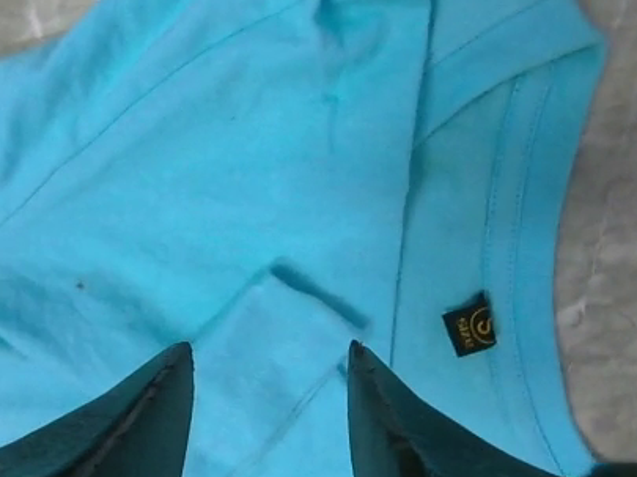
[request] Which way, left or right, should the small black label be dragged across the image to reach the cloth at <320, 120>?
1) right
2) left
[reply] 2) left
[request] Which way in the image, up or down, should the robot move the cloth at <320, 120> to put it at the small black label?
1) down
2) up
[reply] 1) down
